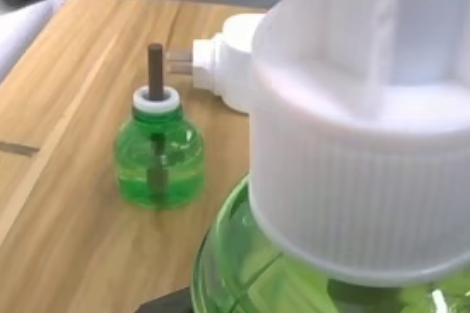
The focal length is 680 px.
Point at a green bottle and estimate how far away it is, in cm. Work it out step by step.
Position in the image: (159, 147)
Edge pixels: (123, 126), (193, 126)
Apparent size = 193 − 123 = 70 px
Physical size ≈ 3.2 cm
Depth = focal length × physical size ÷ apparent size = 680 × 3.2 ÷ 70 = 31.1 cm
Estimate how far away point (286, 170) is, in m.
0.061
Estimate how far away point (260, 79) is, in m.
0.061
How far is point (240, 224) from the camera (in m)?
0.072
